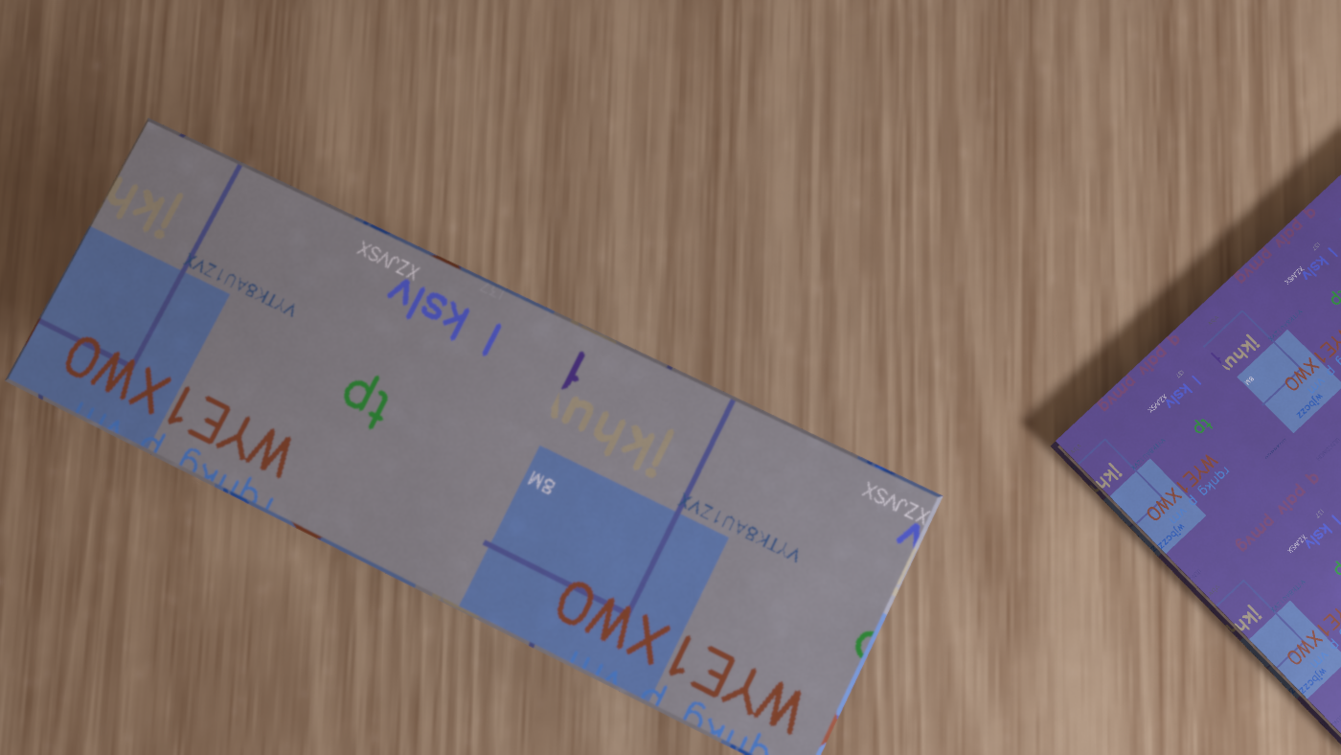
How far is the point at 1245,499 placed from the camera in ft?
2.084

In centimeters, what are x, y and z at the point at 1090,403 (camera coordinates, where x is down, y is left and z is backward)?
(0.9, -15.0, -65.9)

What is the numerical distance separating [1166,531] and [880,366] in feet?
0.377

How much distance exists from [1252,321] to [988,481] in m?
0.107

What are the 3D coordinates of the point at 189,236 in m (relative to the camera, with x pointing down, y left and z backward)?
(-0.029, 0.098, -0.377)

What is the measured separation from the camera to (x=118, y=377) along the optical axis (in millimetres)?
373

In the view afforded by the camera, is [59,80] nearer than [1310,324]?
No

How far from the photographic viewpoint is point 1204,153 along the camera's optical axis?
2.201 ft

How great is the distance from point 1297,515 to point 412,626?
312mm

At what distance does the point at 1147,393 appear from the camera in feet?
2.112

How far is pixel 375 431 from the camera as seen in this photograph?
1.206 ft

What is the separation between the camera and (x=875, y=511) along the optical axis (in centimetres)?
35.8

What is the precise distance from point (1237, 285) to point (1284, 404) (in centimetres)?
4.5

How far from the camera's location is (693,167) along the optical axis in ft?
2.244

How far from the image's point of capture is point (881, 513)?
35.8cm

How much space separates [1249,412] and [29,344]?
1.393ft

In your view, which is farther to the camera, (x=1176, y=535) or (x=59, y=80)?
(x=59, y=80)

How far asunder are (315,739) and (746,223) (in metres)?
0.243

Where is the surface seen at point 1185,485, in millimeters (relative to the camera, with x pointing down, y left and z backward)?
(37, -178, -637)

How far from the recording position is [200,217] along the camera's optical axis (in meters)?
0.378
